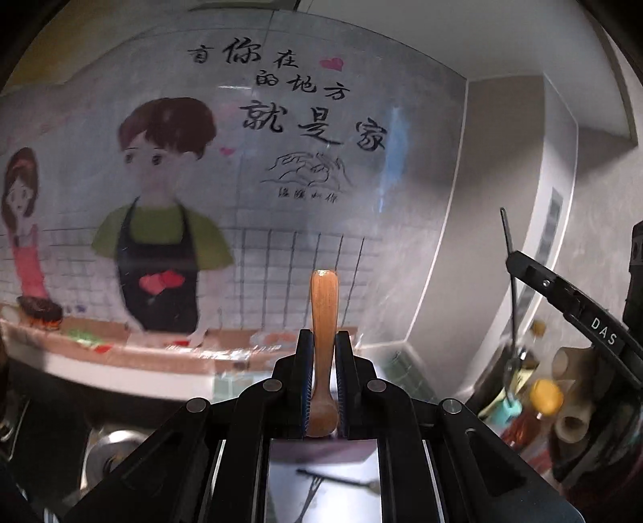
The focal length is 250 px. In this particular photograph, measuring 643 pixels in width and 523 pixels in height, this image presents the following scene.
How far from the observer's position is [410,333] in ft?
1.876

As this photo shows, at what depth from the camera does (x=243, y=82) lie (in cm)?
26.5

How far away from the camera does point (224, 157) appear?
1.019 ft

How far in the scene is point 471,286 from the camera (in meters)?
0.400

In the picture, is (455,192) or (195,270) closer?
(195,270)

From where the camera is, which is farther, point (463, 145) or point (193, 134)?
point (463, 145)

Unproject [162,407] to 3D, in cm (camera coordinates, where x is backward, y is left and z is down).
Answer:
(-33.9, 29.8, 25.4)

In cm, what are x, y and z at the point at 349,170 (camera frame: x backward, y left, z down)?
(-37.0, -4.2, -16.2)

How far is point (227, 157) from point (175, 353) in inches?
14.99

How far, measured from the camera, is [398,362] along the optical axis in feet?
1.861

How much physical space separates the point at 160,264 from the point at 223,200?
15.3cm

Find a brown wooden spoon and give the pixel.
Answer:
(322, 322)

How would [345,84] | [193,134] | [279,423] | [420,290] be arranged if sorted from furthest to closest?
[420,290], [345,84], [193,134], [279,423]

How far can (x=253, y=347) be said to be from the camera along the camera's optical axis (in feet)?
1.528

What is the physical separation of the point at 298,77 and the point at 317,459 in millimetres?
577

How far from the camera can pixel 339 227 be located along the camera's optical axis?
0.409 m

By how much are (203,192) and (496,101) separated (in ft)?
1.761

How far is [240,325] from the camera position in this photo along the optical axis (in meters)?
0.436
